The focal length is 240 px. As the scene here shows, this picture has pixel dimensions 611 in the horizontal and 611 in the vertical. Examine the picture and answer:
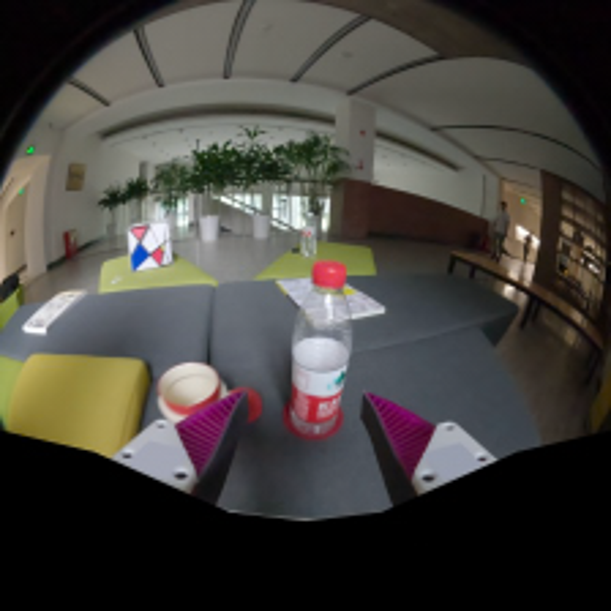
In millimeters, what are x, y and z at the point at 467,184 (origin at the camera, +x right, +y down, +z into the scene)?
(6010, -4476, 6413)

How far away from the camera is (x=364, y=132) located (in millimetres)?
3675

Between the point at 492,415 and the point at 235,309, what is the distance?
0.670m

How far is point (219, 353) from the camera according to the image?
456 mm

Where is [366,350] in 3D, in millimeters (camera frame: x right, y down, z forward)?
(133, 100, 505)

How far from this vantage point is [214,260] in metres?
2.722

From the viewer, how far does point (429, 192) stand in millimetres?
7648

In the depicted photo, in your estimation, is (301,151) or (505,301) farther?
(301,151)

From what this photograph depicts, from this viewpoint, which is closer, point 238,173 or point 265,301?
point 265,301

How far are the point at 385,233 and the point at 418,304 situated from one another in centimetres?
480.1

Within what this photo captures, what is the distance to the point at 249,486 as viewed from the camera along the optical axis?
8.35 inches

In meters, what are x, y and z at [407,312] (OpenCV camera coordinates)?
(0.317, 0.024, 0.698)

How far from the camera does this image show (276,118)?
14.424 ft

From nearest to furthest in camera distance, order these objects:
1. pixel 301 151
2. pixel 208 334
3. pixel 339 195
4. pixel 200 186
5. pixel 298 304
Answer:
pixel 208 334 < pixel 298 304 < pixel 200 186 < pixel 301 151 < pixel 339 195

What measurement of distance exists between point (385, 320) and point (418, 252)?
4207mm

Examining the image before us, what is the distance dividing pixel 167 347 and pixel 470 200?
968.4 cm

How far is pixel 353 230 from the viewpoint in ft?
15.003

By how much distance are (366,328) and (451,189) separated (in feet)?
31.024

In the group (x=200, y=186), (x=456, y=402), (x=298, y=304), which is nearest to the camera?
(x=456, y=402)

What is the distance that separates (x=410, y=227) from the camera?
5.194m

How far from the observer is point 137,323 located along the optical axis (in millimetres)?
519

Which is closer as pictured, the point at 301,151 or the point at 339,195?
the point at 301,151

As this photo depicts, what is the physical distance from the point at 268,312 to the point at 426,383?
1.409 feet
